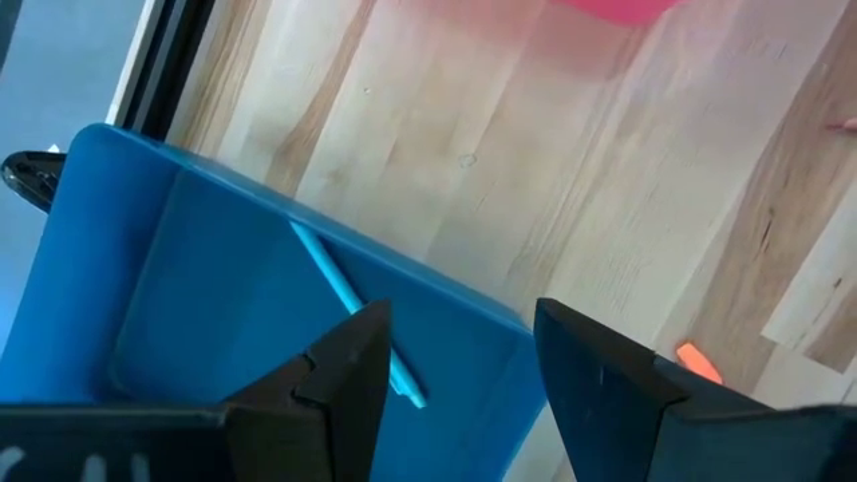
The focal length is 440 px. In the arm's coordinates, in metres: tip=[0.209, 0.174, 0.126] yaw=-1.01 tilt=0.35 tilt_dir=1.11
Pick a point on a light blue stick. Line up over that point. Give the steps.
Light blue stick: pixel (403, 382)
Spot straight below the gripper: (495, 266)
Gap right in the image ≈ -0.052 m
Gap up in the image ≈ -0.068 m
Image right, in the arm's axes = (cos(yaw), sin(yaw)) = (cos(-1.01), sin(-1.01)) = (0.532, -0.847)
Image up, in the arm's axes = (-sin(yaw), cos(yaw)) = (0.847, 0.532)
Move = gap right × image right + gap up × image up = -0.052 × (0.532, -0.847) + (-0.068) × (0.847, 0.532) = (-0.085, 0.008) m
New position = tip + move = (0.209, 0.174) + (-0.085, 0.008) = (0.124, 0.182) m
Length of the move = √((-0.085)² + 0.008²) = 0.085 m
Already lined up (within 0.02 m)? 0.085 ≥ 0.02, so no
